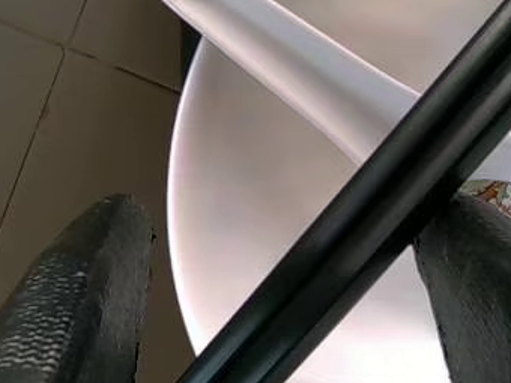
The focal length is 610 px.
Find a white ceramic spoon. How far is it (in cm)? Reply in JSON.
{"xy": [329, 86], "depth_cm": 13.9}
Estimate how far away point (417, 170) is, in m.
0.093
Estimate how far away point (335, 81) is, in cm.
13.8
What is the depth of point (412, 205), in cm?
9.3
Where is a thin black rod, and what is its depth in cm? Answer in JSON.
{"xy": [490, 86], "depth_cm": 9.2}
